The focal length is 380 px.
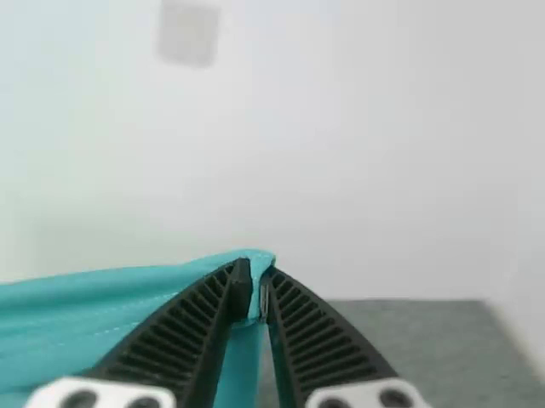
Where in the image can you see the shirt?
[93,314]

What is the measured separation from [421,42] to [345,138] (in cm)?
13.8

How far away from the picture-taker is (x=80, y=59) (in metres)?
0.407

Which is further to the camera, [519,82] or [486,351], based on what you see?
[486,351]

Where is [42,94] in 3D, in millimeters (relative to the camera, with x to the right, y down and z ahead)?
(-257, -119, 415)

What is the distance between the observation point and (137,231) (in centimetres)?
51.1

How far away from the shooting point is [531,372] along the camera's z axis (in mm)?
538

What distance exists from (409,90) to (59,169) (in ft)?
1.408

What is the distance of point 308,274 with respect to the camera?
587mm

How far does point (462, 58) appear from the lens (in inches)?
18.03

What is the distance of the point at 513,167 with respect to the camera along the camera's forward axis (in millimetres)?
539

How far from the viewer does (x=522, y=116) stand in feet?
1.646

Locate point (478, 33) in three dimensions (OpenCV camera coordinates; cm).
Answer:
(23.2, -20.1, 45.1)

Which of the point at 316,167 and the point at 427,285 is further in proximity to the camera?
the point at 427,285

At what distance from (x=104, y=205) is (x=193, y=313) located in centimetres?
43.2

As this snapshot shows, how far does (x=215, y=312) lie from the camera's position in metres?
0.104

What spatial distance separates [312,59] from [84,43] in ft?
0.799
